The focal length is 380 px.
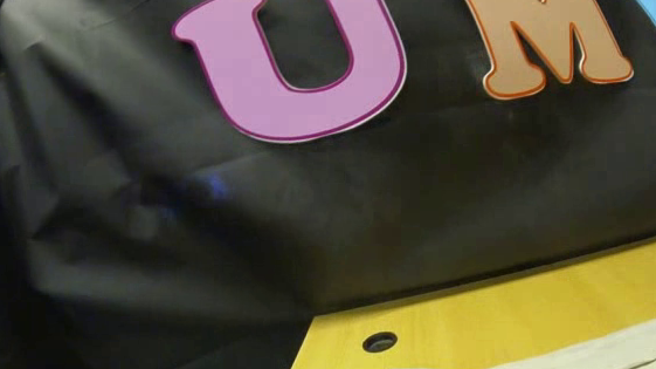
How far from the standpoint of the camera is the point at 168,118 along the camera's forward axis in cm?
51.1

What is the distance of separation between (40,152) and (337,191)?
0.504m

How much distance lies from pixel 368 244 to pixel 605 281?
0.387 metres

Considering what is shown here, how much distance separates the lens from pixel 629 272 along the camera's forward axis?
0.442 m

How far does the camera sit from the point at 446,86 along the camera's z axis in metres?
0.506

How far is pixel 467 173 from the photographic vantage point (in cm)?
53.1

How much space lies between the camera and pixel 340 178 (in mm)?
535

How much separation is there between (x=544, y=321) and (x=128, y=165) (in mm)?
647

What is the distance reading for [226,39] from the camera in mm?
491

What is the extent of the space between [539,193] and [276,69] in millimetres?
441

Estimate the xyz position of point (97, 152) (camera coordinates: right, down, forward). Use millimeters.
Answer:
(-353, -80, 509)

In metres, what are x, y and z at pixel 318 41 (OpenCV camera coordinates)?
(-0.012, -0.234, 0.499)

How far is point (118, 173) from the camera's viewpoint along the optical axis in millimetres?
515

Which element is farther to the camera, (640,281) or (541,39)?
(541,39)

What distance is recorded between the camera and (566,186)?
522 millimetres

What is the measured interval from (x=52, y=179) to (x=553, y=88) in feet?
2.650

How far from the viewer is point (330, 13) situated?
0.491 meters

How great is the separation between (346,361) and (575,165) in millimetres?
504

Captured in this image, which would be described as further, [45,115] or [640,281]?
[45,115]

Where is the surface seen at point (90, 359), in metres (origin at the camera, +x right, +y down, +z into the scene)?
(-0.455, 0.335, 0.525)
